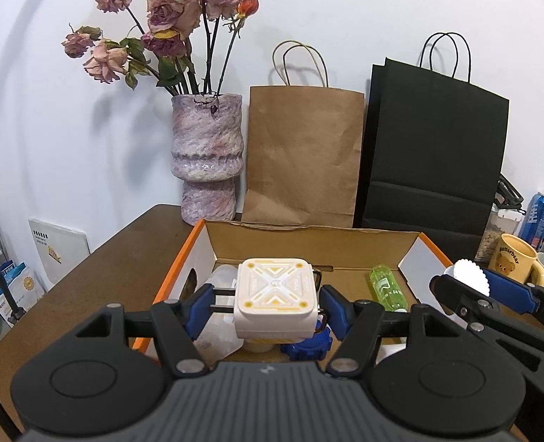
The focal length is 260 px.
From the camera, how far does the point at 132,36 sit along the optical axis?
0.439 meters

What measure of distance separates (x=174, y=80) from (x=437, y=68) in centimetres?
50.0

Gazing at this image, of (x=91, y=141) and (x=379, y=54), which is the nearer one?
(x=379, y=54)

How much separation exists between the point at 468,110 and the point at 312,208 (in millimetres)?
334

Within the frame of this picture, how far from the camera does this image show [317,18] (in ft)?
1.277

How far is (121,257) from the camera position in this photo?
14.59 inches

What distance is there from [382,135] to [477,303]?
0.324 m

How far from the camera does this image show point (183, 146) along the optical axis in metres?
0.409

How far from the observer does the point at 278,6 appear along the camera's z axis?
1.277 ft

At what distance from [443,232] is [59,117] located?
1.022 m

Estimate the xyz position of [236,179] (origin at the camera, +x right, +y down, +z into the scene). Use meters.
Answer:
(-0.071, -0.083, 0.520)

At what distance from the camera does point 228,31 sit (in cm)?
42.4

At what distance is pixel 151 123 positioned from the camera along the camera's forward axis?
534mm

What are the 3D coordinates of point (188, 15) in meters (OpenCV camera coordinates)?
(-0.111, -0.275, 0.259)

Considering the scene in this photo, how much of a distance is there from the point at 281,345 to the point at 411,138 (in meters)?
0.350

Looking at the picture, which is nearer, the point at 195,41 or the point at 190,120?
the point at 190,120

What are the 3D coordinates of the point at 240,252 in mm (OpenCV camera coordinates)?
(-45, 45, 378)

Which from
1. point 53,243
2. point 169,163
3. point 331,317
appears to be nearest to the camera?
point 331,317

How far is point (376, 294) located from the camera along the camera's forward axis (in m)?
0.318

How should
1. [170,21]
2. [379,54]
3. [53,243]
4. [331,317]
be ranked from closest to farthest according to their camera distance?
[331,317]
[170,21]
[379,54]
[53,243]

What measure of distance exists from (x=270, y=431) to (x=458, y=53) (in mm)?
626

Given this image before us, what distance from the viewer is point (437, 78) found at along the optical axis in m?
0.313
